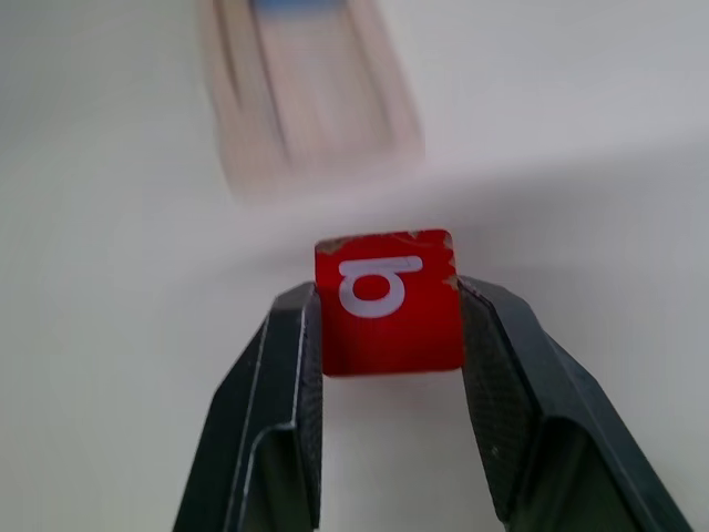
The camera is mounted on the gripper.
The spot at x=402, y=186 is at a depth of 14.6cm.
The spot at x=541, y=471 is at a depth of 6.1cm.
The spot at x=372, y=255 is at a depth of 10.1cm.
